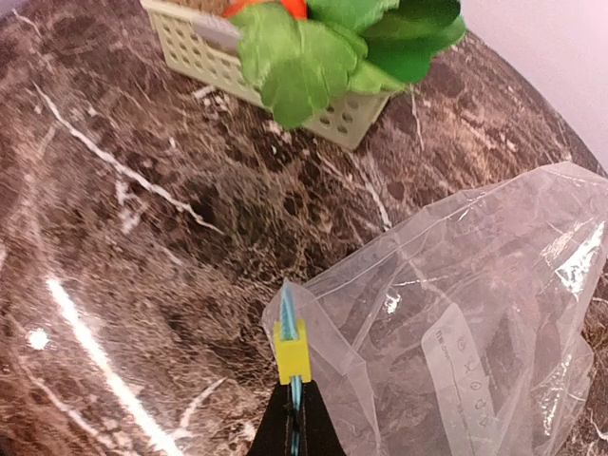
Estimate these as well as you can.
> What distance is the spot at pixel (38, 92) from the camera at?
24.4 cm.
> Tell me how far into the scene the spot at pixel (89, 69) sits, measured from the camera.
26.0 cm.
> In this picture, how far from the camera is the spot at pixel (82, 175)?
22.0 cm.
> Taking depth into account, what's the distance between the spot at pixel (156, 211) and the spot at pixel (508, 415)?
31.6 cm.
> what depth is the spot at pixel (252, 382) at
18.7 cm.
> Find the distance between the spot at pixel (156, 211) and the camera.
21.8 cm.
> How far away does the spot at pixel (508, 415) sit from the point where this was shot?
19.2 cm.
